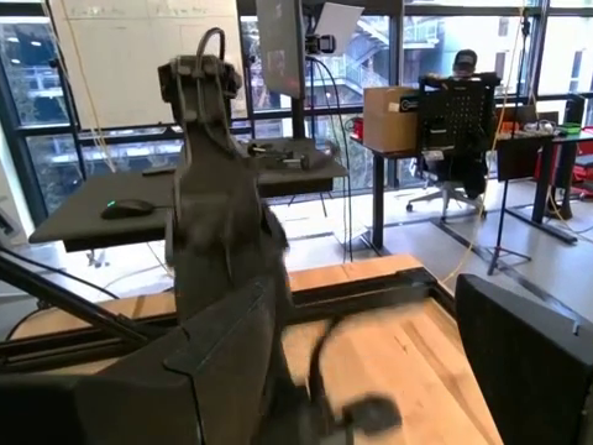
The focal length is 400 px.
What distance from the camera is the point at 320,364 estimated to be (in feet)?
1.920

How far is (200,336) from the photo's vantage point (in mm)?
72

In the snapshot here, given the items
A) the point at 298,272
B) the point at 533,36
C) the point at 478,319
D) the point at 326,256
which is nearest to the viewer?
the point at 478,319

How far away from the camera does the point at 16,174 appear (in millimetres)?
3205

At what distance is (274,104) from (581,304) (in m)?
2.571

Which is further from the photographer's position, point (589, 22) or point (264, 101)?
point (589, 22)

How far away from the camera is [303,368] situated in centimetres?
58.0

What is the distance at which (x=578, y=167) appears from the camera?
3.605m

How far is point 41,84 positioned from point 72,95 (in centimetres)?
55.5

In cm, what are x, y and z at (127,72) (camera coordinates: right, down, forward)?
(-113.9, -102.2, 281.8)

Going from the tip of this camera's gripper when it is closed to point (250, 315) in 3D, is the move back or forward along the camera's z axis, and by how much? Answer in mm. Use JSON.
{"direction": "back", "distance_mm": 25}

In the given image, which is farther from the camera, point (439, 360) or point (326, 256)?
point (326, 256)

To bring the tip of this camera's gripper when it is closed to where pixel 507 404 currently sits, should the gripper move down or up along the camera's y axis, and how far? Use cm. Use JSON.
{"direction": "down", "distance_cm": 1.8}

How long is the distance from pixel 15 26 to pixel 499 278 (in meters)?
3.721

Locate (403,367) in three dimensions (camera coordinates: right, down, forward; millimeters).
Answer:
(155, 209, 564)

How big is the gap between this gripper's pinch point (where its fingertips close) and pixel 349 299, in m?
0.630

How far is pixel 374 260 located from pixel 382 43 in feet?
10.098

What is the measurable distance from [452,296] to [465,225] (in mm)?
2761

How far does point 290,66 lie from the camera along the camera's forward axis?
1050mm

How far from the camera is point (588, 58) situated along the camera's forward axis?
13.380ft

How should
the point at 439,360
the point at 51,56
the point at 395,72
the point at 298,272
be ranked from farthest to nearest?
the point at 395,72 > the point at 51,56 > the point at 298,272 > the point at 439,360

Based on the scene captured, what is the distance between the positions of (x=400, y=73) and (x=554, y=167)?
1.520 meters

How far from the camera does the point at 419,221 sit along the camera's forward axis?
3400 millimetres

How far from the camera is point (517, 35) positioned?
366.4 centimetres

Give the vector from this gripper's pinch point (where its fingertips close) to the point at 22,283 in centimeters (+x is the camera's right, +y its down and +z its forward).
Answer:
(-39.3, 6.5, 47.0)

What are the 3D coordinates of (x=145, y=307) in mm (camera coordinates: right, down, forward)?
(-274, 154, 756)

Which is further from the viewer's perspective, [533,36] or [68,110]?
[533,36]
